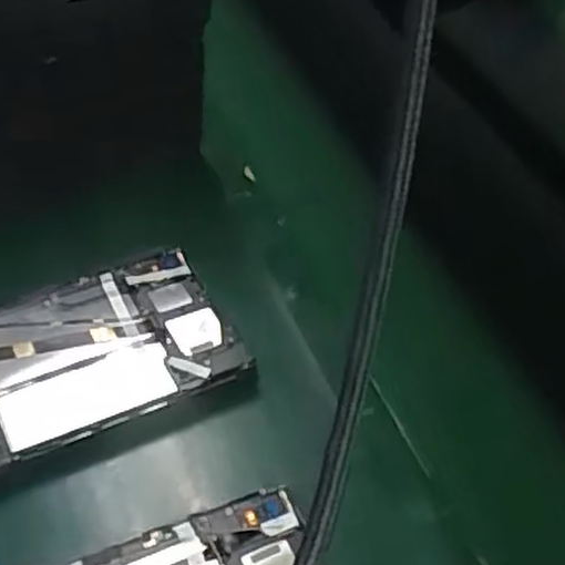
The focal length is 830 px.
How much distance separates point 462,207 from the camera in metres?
1.211

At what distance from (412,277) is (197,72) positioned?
2.207ft

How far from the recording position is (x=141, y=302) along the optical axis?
68.7 cm

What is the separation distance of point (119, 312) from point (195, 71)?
0.680 ft

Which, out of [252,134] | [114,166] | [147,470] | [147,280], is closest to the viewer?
[147,470]

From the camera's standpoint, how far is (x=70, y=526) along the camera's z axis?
1.913 ft

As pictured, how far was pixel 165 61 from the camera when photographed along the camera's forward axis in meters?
0.666

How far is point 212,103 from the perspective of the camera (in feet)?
2.704

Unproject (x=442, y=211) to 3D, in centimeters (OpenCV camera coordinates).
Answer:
(23.2, -10.3, 120.8)

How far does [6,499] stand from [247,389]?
0.629ft

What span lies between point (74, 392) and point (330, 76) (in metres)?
0.403

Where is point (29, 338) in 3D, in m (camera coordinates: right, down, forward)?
(-0.197, 0.044, 0.638)

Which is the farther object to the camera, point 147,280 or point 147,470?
point 147,280

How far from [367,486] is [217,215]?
0.332 meters

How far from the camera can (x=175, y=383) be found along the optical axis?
0.626 meters

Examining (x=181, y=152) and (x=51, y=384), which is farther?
(x=181, y=152)

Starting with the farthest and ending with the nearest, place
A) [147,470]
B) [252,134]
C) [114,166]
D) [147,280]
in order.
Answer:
[252,134], [114,166], [147,280], [147,470]

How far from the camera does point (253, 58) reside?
79.7 cm

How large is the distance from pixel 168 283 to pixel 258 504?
0.235m

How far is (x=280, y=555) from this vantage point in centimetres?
50.8

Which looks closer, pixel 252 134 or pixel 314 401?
pixel 314 401

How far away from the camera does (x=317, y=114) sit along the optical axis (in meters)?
0.848

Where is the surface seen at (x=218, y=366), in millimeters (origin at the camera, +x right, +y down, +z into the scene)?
(-49, 64, 635)
